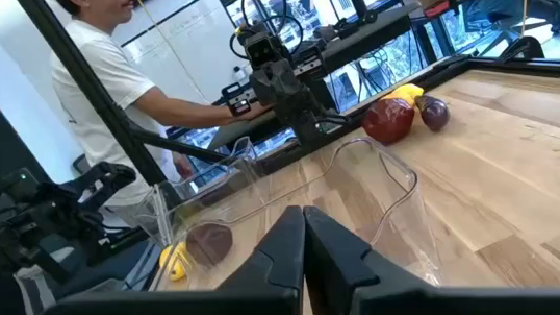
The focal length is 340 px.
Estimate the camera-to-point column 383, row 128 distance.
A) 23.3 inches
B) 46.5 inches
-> A
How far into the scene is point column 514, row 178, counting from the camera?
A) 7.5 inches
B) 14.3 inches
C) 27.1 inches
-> B
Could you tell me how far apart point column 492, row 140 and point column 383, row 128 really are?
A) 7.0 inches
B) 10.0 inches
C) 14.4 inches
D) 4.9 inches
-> A
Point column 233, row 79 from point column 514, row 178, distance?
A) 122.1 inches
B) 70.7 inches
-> A
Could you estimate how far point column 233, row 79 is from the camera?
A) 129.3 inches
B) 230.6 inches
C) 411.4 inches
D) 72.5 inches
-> A
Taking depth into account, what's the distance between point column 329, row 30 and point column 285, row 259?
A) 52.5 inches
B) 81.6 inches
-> A
